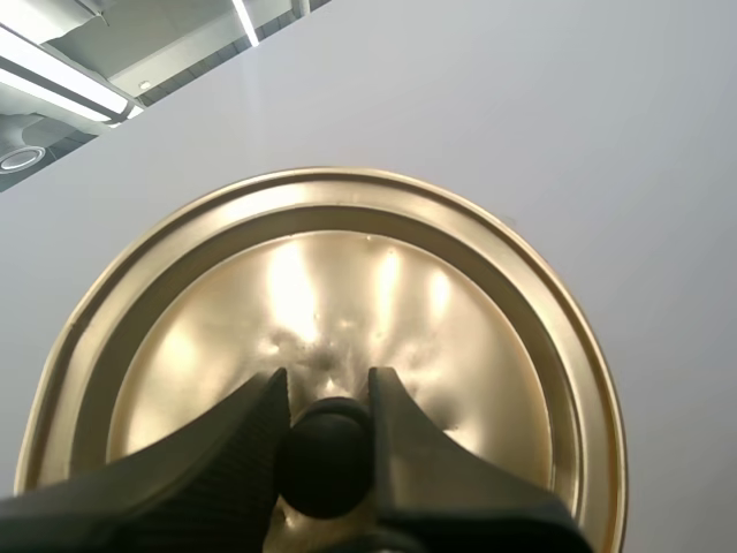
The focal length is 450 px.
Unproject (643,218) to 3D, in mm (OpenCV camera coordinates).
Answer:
(187, -40, 312)

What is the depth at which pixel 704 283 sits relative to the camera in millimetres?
289

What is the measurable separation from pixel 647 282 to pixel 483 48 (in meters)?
0.213

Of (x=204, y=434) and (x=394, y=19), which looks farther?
(x=394, y=19)

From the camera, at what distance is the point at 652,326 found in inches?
11.12

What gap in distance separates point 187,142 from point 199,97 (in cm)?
4.2

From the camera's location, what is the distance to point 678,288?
0.289 metres

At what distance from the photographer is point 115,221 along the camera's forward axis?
309mm

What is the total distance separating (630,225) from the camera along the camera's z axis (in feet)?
1.019

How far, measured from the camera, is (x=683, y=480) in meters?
0.259

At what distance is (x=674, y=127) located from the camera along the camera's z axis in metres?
0.333

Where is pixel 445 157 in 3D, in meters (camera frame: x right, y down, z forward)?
(0.050, -0.087, 0.330)

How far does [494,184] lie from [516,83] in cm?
8.5

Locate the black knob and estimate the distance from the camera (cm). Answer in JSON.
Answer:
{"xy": [326, 455], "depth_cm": 11.0}

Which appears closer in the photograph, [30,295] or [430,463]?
[430,463]

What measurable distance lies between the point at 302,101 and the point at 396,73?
0.076 m

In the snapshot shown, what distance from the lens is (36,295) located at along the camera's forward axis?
0.295m
